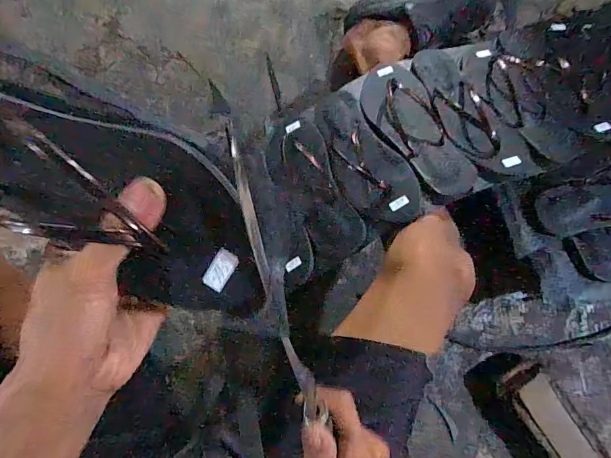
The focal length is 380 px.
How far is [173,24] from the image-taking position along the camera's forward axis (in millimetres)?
679

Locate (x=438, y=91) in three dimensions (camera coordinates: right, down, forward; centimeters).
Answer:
(20.1, -20.8, 56.8)

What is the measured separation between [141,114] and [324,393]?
56.0cm

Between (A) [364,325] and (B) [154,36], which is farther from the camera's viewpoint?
(B) [154,36]

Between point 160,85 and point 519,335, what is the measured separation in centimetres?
75.7

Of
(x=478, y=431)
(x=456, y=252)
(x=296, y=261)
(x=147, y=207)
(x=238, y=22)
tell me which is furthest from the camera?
(x=238, y=22)

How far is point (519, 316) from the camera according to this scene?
641 mm

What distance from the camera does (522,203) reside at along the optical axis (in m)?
0.575

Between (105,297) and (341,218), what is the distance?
1.176 feet

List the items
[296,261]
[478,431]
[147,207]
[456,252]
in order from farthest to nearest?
1. [478,431]
2. [296,261]
3. [456,252]
4. [147,207]

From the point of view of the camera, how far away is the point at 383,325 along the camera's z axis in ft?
1.514

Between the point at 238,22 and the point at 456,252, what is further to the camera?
the point at 238,22

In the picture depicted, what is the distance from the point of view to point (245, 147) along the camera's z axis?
63.2 centimetres

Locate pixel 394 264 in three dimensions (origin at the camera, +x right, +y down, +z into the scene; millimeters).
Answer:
(113, 45, 476)

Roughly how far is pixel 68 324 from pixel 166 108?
53.1cm

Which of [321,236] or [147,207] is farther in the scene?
[321,236]

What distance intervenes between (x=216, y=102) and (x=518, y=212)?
1.741 feet

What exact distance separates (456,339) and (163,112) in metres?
0.640

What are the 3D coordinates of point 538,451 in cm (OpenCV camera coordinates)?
(36.4, 34.8, 58.7)

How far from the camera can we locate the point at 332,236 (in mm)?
527

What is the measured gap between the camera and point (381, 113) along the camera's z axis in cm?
56.0

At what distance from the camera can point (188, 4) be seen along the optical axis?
2.248 ft

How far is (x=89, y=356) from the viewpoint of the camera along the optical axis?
0.694ft
